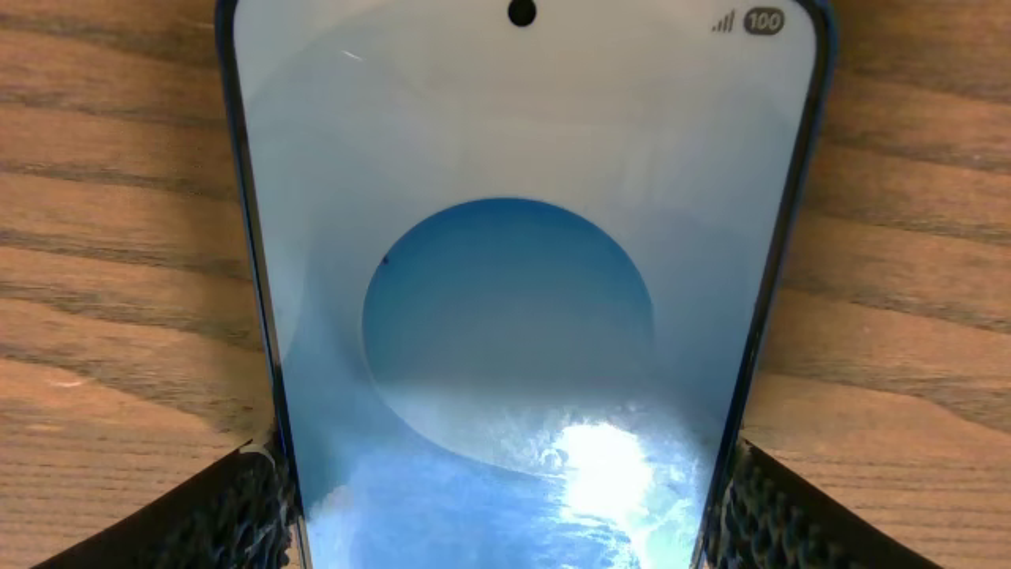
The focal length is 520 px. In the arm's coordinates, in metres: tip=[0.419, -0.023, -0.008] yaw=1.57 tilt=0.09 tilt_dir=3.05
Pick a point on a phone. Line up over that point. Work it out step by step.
Phone: at (522, 160)
Where the gripper would land: (504, 466)
Error right in the image: about 0.002 m
Error up in the image: about 0.057 m
Image right, in the arm's axes = (cos(yaw), sin(yaw)) = (cos(1.57), sin(1.57)) = (0.001, 1.000)
Image up, in the arm's axes = (-sin(yaw), cos(yaw)) = (-1.000, 0.001)
Move = error right * image right + error up * image up = 0.002 * (0.001, 1.000) + 0.057 * (-1.000, 0.001) = (-0.057, 0.002) m
Target = tip + move = (0.419, -0.023) + (-0.057, 0.002) = (0.362, -0.021) m
Length of the move = sqrt((-0.057)^2 + 0.002^2) = 0.057 m
Lined up to begin with (within 0.02 m)? 0.057 >= 0.02, so no
